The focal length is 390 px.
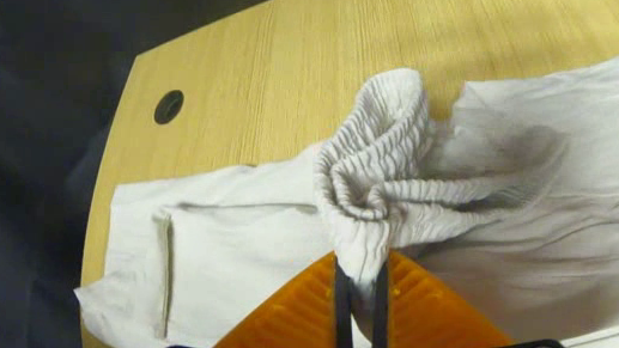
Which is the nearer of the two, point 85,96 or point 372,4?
point 372,4

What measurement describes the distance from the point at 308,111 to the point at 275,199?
0.405 ft

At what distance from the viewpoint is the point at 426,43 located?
388 mm

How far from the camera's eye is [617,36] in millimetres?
270

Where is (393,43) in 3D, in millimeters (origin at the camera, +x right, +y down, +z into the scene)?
(97, -170, 411)

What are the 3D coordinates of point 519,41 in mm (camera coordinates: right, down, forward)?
(217, -147, 330)

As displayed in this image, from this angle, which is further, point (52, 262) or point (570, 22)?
point (52, 262)

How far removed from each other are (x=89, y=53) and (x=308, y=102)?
0.427 metres

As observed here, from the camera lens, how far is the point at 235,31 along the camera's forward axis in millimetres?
579

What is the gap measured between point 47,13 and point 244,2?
32.5 centimetres

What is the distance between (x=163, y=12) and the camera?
1.575ft

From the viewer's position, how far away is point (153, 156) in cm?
56.0

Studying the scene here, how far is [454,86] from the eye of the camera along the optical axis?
35.2 cm

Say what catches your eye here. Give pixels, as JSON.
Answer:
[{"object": "bunched waist", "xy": [380, 176]}]

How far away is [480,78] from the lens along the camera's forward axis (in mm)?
340

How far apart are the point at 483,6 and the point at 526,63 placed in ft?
0.351

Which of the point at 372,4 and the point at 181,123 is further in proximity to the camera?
the point at 181,123

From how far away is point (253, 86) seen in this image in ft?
1.643
